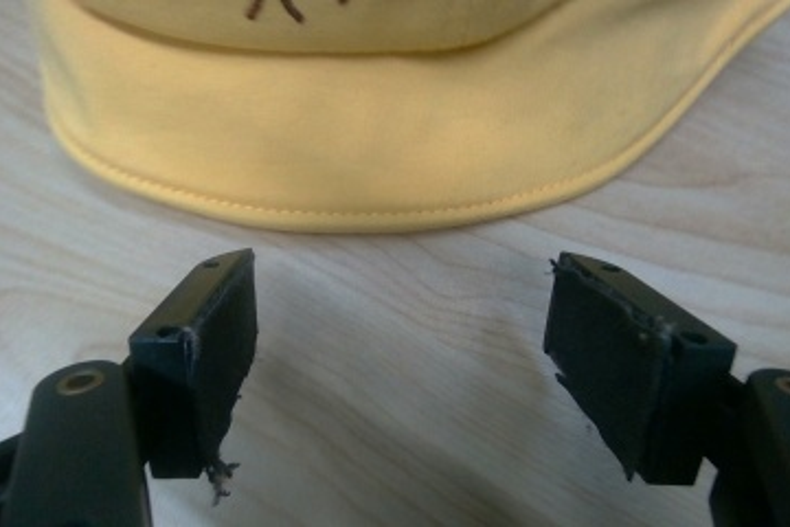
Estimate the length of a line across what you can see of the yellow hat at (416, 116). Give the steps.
True size ≈ 17.5 cm
Endpoints: (49, 116), (679, 116)
Size in the image = 679 − 49 = 630 px
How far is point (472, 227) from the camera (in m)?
0.12
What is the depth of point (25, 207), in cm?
12.9
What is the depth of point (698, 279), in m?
0.12
